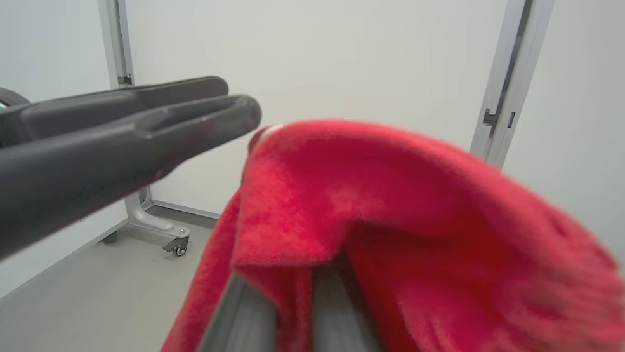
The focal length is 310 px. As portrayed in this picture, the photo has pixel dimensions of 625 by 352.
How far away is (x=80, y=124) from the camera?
0.360 feet

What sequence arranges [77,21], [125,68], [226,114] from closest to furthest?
1. [226,114]
2. [77,21]
3. [125,68]

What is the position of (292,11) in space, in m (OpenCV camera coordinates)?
(-0.049, -0.396, 0.732)

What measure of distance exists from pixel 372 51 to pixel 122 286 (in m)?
0.875

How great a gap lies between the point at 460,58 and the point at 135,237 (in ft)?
3.437

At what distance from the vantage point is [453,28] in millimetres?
677

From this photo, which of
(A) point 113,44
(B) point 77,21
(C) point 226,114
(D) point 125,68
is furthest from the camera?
(D) point 125,68

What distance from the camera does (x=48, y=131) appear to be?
10.3cm

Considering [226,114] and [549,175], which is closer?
[226,114]

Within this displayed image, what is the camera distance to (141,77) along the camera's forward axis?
2.897 feet

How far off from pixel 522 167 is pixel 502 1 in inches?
14.14

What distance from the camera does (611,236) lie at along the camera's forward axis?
746 millimetres

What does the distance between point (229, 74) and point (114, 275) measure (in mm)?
643

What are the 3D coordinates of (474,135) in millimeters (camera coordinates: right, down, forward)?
(370, -93, 746)

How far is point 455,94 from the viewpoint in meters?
0.724

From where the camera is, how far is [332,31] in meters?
0.730

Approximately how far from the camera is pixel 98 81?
73.4cm

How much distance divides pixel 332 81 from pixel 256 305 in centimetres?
75.6

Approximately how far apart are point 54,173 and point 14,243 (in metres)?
0.020

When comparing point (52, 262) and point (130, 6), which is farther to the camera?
point (130, 6)

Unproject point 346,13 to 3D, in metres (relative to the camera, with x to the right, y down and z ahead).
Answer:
(0.079, -0.374, 0.709)

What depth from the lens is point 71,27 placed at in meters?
0.643

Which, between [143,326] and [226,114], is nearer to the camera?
[226,114]
